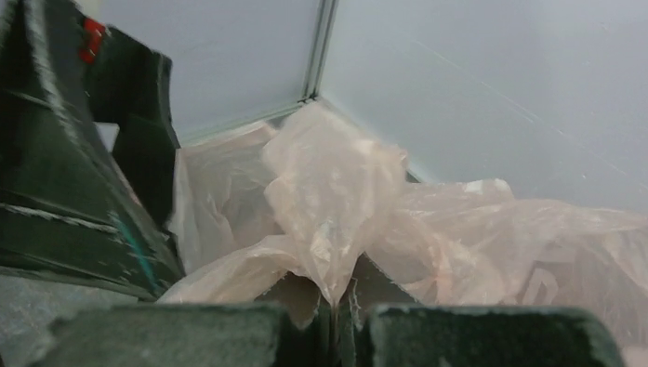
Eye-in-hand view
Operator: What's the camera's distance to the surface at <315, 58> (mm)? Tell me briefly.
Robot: Around 956 mm.
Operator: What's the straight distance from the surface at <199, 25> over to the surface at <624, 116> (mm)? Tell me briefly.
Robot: Straight line: 694 mm.
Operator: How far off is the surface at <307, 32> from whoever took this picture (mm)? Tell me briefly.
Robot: Depth: 898 mm.
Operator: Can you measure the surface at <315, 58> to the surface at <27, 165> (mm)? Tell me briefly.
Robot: Roughly 864 mm in a straight line.
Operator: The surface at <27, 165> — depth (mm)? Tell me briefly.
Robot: About 148 mm.
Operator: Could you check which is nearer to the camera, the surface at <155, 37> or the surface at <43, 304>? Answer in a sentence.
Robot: The surface at <43, 304> is closest.
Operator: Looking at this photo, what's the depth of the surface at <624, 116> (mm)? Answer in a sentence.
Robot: It's about 550 mm away.
